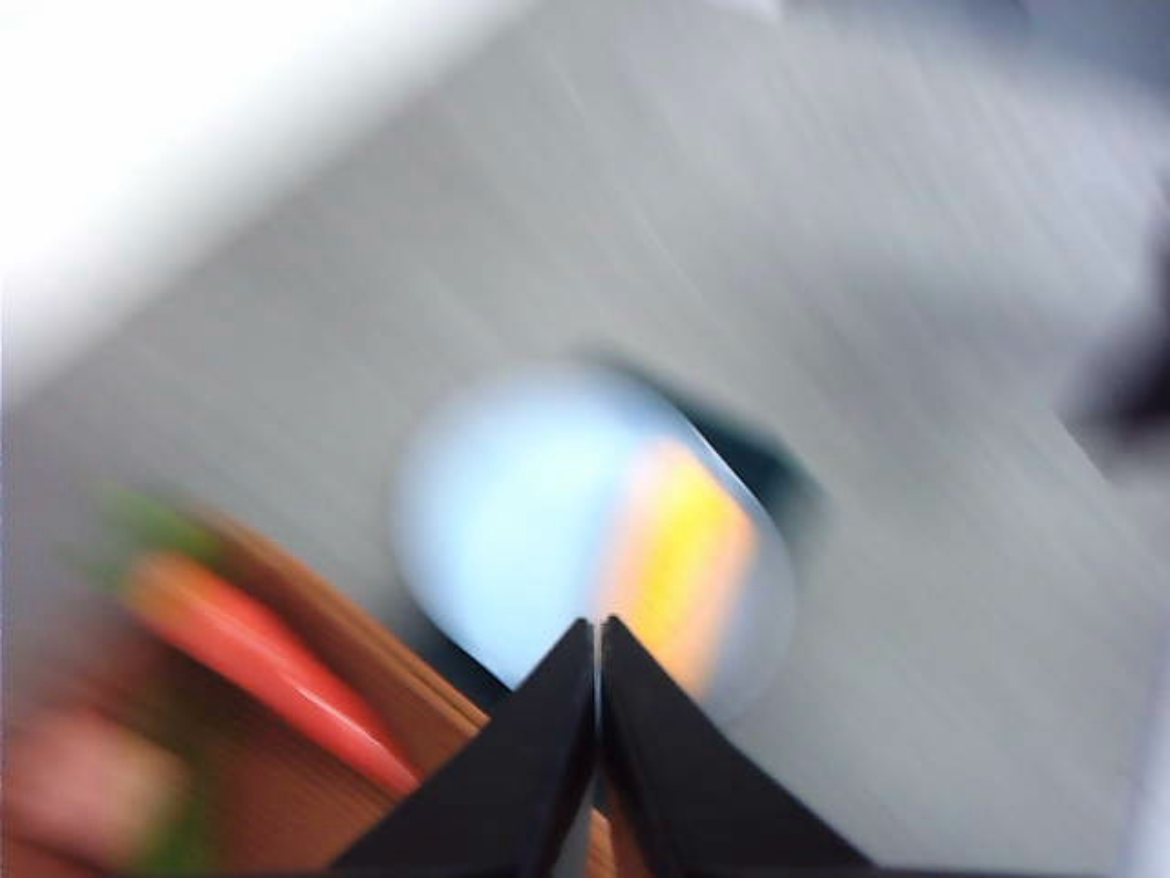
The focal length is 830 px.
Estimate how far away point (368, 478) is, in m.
0.539
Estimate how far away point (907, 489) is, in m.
0.538
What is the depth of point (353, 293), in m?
0.632
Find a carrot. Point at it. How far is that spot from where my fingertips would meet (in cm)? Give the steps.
Where the fingertips would meet: at (605, 639), depth ~ 12.3 cm
Carrot: at (196, 611), depth ~ 40.9 cm
Ahead = object depth - fingertip depth = 40.9 - 12.3 = 28.6 cm
Right of the fingertips ~ -19.8 cm
Down from the fingertips ~ 5.5 cm
Distance = sqrt(ahead**2 + right**2 + down**2) = sqrt(28.6**2 + (-19.8)**2 + 5.5**2) = 35.2 cm
